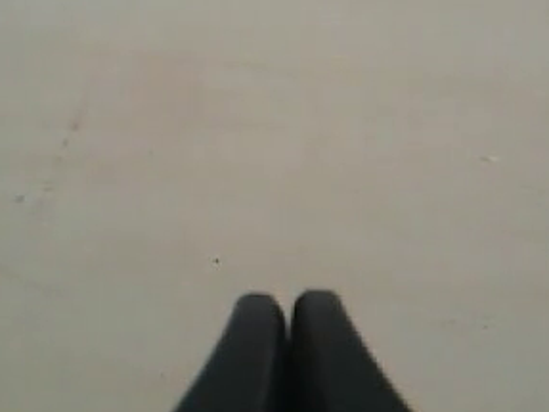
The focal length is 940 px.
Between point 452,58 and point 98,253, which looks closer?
point 98,253

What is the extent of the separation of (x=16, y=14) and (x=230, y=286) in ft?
0.748

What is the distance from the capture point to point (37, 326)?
1.137 ft

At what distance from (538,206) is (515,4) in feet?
0.578

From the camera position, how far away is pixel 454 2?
534 millimetres

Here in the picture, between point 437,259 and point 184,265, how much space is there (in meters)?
0.100

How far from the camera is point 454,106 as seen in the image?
457 mm

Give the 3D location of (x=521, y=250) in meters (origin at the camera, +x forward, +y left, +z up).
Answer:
(0.385, -0.100, -0.018)

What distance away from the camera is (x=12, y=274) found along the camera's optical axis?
0.365 m

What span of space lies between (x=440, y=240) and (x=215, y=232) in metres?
0.092

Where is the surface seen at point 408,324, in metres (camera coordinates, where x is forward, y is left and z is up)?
(0.353, -0.049, -0.043)

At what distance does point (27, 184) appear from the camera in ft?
1.321

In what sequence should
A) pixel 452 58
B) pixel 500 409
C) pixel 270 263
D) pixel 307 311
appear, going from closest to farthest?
1. pixel 307 311
2. pixel 500 409
3. pixel 270 263
4. pixel 452 58

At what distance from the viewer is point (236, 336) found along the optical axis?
10.4cm

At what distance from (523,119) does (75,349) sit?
0.782 ft

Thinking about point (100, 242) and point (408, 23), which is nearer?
point (100, 242)

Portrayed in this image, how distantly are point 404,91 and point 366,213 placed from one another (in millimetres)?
95

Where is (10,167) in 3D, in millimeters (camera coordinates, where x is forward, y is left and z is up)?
(410, 114, 17)

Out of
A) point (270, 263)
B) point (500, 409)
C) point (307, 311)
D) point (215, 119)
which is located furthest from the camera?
point (215, 119)

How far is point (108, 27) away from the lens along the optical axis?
497 mm

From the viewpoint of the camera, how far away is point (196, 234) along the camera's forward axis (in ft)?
1.261

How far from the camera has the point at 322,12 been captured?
519 mm

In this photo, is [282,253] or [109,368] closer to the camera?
[109,368]
